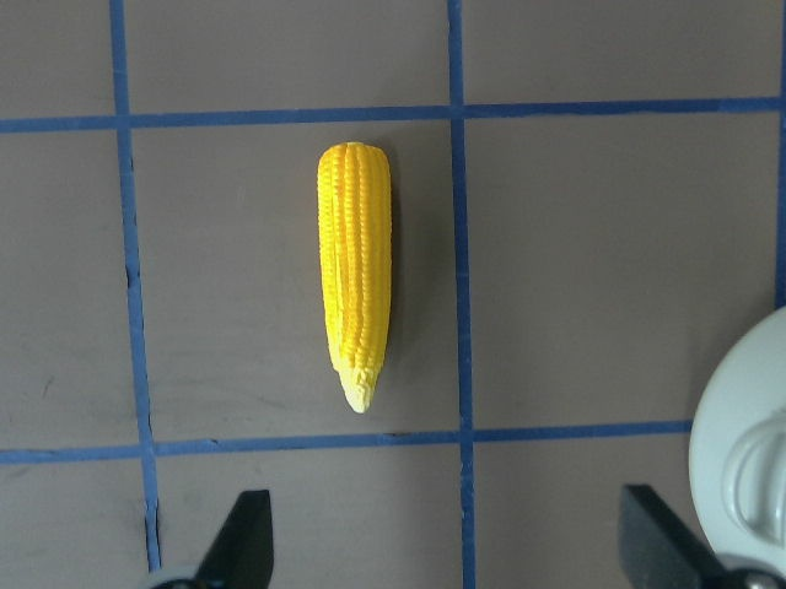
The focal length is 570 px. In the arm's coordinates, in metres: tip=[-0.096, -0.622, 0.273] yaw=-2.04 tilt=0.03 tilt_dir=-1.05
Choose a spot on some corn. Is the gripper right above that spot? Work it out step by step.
Corn: pixel (353, 177)
Where the gripper would land: (407, 342)
Gap right in the image: about -0.037 m
Gap up in the image: about 0.118 m
Image right, in the arm's axes = (cos(yaw), sin(yaw)) = (cos(-2.04), sin(-2.04)) = (-0.452, -0.892)
Image up, in the arm's axes = (-sin(yaw), cos(yaw)) = (0.892, -0.452)
Move = gap right * image right + gap up * image up = -0.037 * (-0.452, -0.892) + 0.118 * (0.892, -0.452) = (0.122, -0.020) m
Target = tip + move = (-0.096, -0.622) + (0.122, -0.020) = (0.026, -0.642) m
Distance to move = sqrt(0.122^2 + (-0.020)^2) = 0.124 m
Lined up (within 0.02 m)? 0.124 >= 0.02, so no
